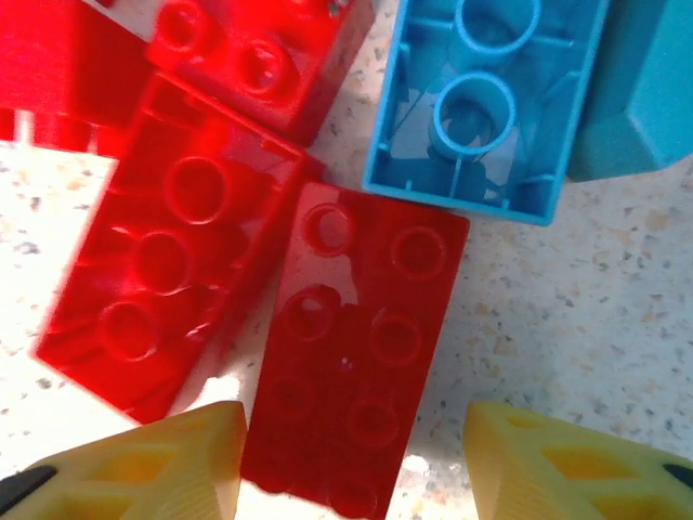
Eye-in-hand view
lateral/vertical alignment correction for the red brick
(in centimeters)
The offset is 0.1 centimetres to the left and 1.9 centimetres up.
